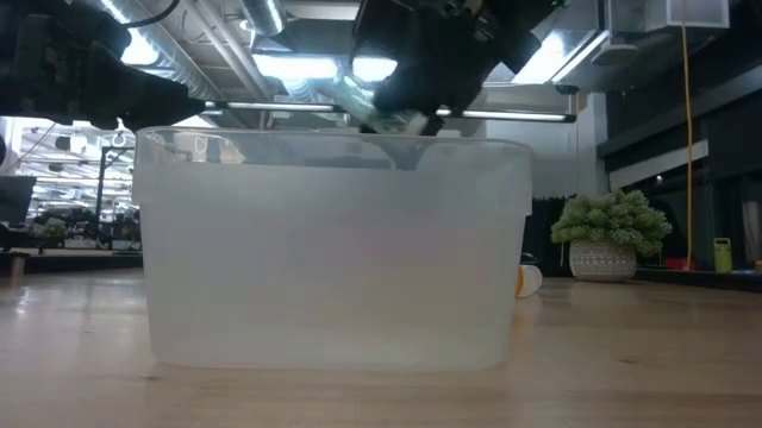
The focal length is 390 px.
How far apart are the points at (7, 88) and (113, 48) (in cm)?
9.8
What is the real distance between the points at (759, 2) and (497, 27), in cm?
31.1
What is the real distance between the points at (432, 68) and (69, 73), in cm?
31.1
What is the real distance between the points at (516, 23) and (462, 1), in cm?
15.1
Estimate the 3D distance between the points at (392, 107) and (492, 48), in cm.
12.5
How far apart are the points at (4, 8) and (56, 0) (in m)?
0.051
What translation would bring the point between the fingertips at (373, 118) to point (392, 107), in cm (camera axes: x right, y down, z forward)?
1.2, -0.4, -0.9
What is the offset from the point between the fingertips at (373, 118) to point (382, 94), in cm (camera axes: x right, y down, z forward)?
0.6, -1.2, -0.9
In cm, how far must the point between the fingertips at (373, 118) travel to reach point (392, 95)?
1.8
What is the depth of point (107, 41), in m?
0.392
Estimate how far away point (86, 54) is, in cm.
33.8
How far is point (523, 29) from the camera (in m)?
0.351
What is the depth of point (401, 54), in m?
0.317
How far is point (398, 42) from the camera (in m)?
0.310
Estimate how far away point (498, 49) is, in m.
0.308
